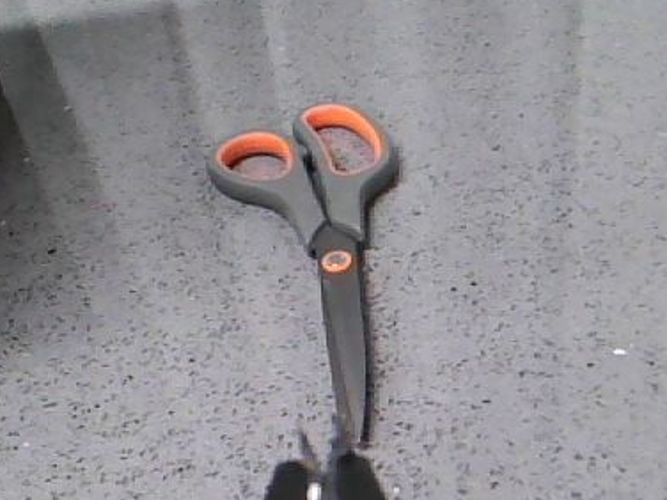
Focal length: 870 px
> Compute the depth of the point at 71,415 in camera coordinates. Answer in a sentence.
The depth is 27.6 centimeters.
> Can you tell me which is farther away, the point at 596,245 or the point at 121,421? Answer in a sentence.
The point at 596,245 is more distant.
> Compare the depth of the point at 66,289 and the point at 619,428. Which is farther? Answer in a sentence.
The point at 66,289 is more distant.
